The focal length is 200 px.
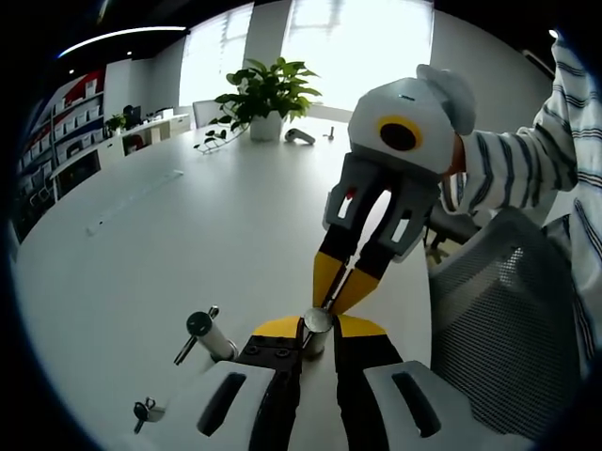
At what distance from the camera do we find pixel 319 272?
14.0 centimetres

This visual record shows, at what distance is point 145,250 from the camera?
0.211 m

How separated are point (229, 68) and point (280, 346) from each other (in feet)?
11.711

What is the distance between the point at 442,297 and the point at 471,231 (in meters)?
1.160

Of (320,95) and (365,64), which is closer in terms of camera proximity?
(320,95)

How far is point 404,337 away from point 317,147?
0.693 m

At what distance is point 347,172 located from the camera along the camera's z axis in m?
0.150

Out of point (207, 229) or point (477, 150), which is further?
point (207, 229)

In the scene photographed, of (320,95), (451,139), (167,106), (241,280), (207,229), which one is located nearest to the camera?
(451,139)

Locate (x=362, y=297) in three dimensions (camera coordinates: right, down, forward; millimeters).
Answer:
(32, 46, 128)

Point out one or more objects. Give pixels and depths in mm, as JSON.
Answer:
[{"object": "upright metal pin", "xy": [318, 324], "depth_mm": 121}]

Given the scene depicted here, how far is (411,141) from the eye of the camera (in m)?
0.100

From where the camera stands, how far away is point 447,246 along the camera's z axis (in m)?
1.435

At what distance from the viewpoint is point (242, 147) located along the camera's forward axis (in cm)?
63.4

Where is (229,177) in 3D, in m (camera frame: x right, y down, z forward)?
(-0.200, -0.123, 0.421)

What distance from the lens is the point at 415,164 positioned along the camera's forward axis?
0.117m

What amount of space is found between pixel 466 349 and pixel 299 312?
0.196 metres

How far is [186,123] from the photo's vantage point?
225.2cm
